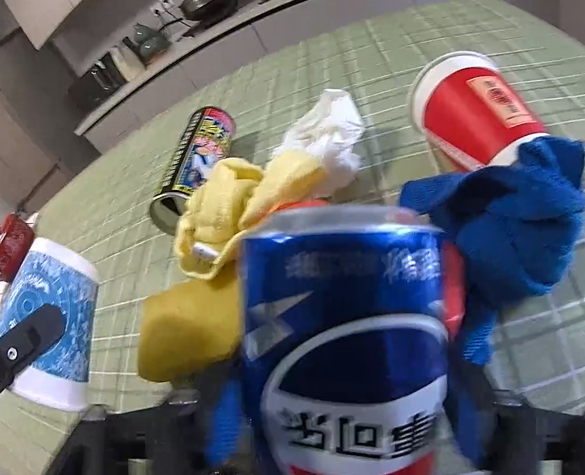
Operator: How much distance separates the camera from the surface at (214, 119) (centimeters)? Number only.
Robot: 29
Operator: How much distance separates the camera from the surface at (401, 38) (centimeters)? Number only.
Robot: 33
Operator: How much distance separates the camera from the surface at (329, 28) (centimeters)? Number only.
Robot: 132
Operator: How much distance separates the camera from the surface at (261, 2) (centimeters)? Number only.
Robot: 130
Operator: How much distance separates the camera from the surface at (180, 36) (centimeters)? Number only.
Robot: 174
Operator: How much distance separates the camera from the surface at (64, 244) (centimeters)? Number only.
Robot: 43
